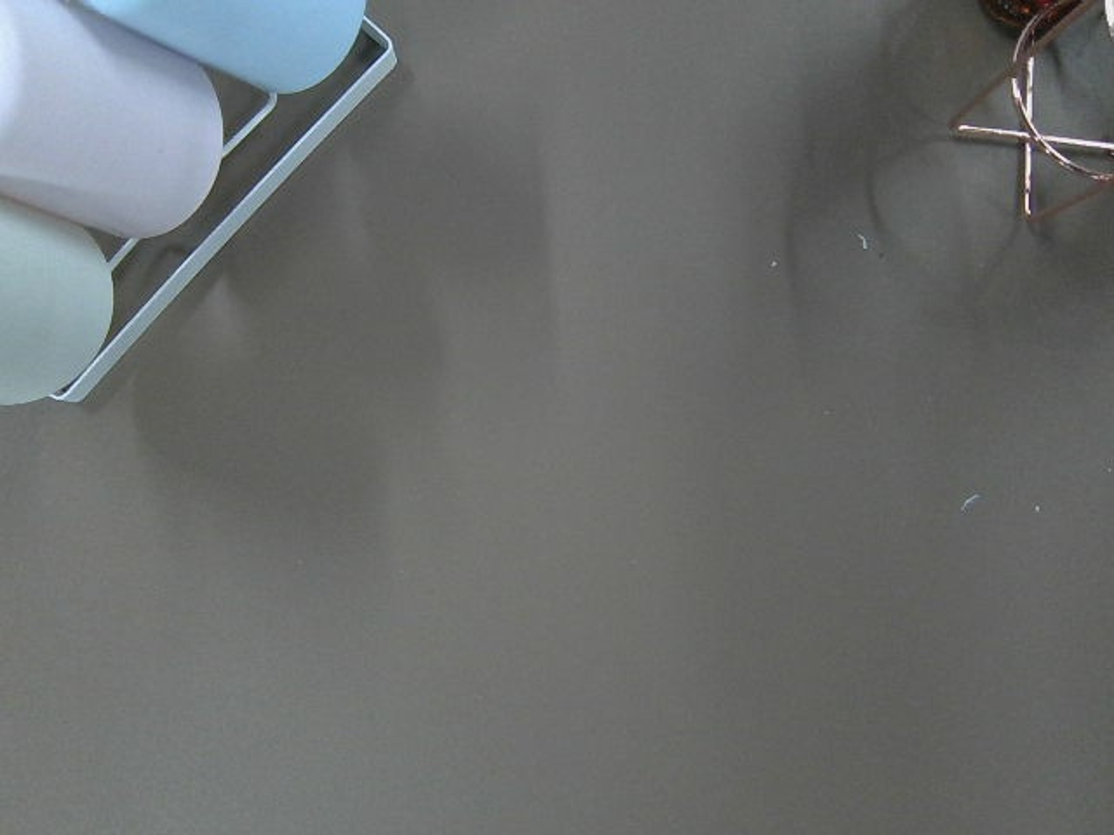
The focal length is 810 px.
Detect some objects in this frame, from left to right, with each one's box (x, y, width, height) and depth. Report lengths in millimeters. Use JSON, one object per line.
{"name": "white cup", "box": [0, 198, 113, 207], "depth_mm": 272}
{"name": "copper wire holder", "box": [949, 0, 165, 223], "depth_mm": 412}

